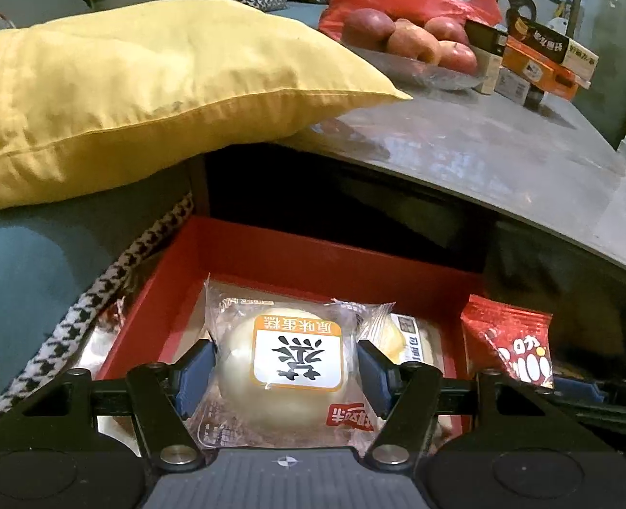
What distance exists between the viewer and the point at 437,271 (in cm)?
32.5

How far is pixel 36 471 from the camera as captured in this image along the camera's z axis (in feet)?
0.134

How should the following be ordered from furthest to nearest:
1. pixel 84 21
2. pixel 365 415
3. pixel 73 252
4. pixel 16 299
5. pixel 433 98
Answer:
pixel 433 98
pixel 84 21
pixel 73 252
pixel 16 299
pixel 365 415

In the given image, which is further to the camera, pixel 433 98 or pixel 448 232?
pixel 433 98

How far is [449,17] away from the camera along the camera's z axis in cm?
51.2

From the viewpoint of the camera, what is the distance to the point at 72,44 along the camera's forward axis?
0.177 m

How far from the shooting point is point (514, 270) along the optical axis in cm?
30.1

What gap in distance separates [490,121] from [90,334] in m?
0.524

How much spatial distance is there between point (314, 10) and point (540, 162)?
1264 millimetres

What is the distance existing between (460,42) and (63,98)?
587 mm

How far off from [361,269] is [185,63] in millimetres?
233

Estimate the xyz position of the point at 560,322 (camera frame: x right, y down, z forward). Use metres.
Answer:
(0.267, 0.070, 0.312)

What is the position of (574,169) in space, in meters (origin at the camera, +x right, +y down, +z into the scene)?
(0.343, -0.112, 0.367)

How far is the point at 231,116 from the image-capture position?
21.1cm

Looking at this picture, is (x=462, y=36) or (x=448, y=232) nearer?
(x=448, y=232)

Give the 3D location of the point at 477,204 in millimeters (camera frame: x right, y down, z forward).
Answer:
(134, -41, 269)

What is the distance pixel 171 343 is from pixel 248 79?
0.222m

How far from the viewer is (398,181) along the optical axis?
283 millimetres

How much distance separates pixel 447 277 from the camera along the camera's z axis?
0.328m

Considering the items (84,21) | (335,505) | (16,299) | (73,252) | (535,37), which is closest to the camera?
(335,505)

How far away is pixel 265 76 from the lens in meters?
0.211

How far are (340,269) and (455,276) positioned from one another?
0.112m

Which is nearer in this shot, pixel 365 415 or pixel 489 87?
pixel 365 415
